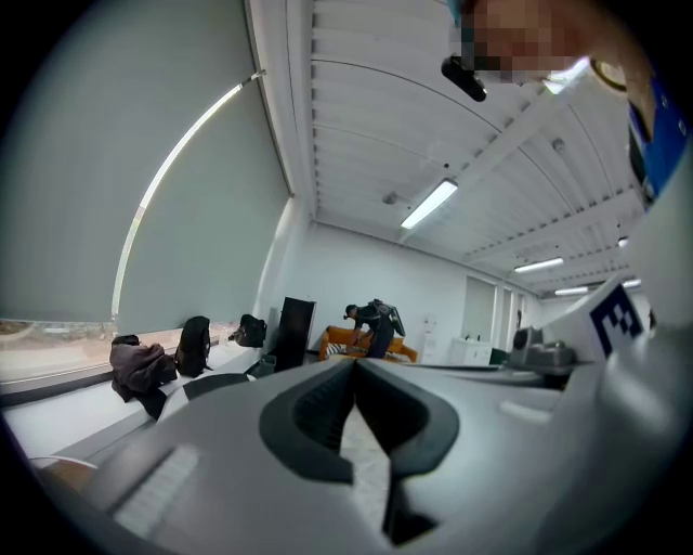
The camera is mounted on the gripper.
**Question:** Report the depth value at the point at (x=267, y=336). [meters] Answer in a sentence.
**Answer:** The camera sees the point at (x=267, y=336) at a depth of 2.181 m.

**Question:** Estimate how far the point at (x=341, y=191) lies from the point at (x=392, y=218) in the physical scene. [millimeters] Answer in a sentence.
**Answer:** In the real scene, the point at (x=392, y=218) and the point at (x=341, y=191) are separated by 1144 mm, point to point.

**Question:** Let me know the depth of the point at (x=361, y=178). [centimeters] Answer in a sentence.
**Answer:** Measured from the camera, the point at (x=361, y=178) is 220.4 cm away.

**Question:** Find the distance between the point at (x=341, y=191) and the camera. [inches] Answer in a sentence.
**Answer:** In this image, the depth of the point at (x=341, y=191) is roughly 101.9 in.

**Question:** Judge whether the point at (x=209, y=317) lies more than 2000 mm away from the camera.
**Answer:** no

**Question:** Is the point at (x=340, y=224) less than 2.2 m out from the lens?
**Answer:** no

